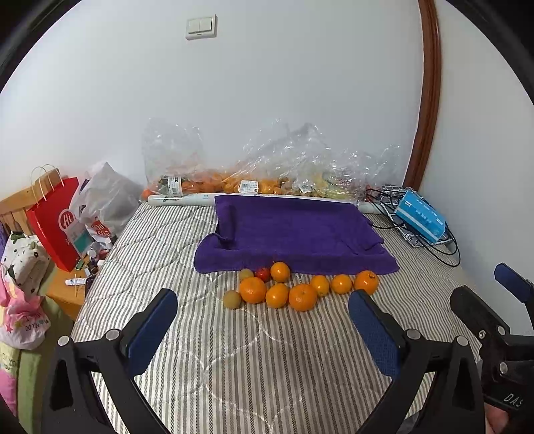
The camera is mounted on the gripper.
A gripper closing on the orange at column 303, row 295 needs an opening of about 4.2 centimeters.
